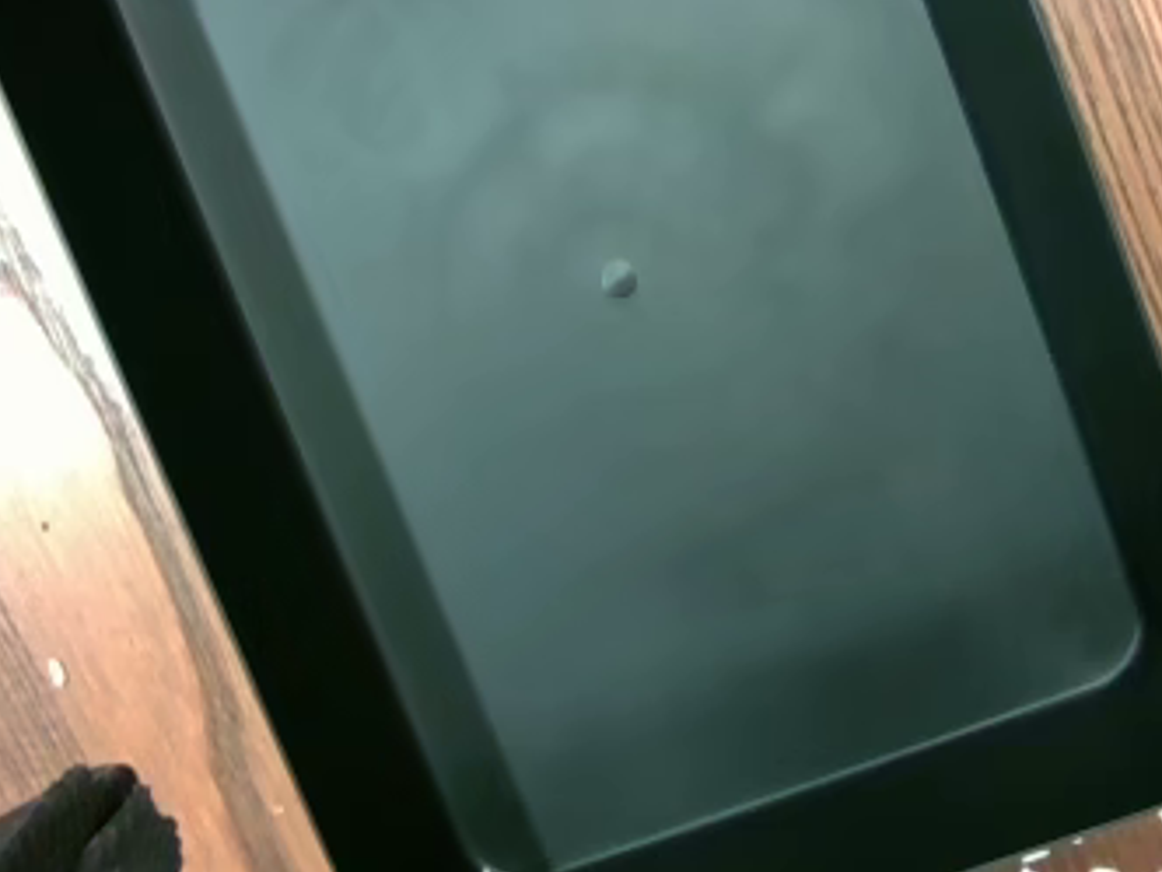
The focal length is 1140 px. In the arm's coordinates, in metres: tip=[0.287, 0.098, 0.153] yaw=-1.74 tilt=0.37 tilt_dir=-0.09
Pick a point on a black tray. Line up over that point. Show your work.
Black tray: at (540, 92)
Where the gripper would land: (736, 512)
Gap right in the image ≈ -0.044 m
Gap up in the image ≈ 0.093 m
Image right, in the arm's axes = (cos(yaw), sin(yaw)) = (cos(-1.74), sin(-1.74)) = (-0.168, -0.986)
Image up, in the arm's axes = (-sin(yaw), cos(yaw)) = (0.986, -0.168)
Move = gap right · image right + gap up · image up = -0.044 · (-0.168, -0.986) + 0.093 · (0.986, -0.168) = (0.099, 0.028) m
Goal = tip + move = (0.287, 0.098) + (0.099, 0.028) = (0.386, 0.126) m
Length of the move = √(0.099² + 0.028²) = 0.103 m
Lined up already (within 0.02 m)? 0.103 ≥ 0.02, so no
